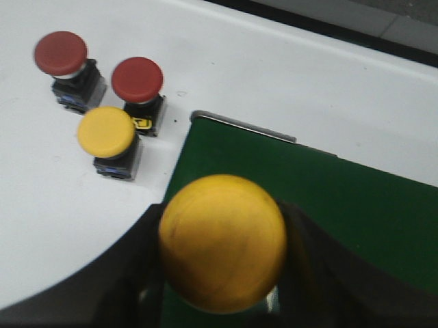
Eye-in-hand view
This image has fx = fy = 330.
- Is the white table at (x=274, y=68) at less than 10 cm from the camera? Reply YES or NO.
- NO
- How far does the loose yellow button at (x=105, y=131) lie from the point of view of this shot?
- 23 cm
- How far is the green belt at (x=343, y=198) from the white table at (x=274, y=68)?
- 17 cm
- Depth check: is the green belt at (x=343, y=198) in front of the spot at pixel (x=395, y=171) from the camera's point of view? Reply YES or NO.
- YES
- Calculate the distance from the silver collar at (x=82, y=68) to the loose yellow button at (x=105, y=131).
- 6 cm
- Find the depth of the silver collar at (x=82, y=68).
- 26 cm
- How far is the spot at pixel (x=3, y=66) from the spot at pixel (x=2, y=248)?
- 17 cm
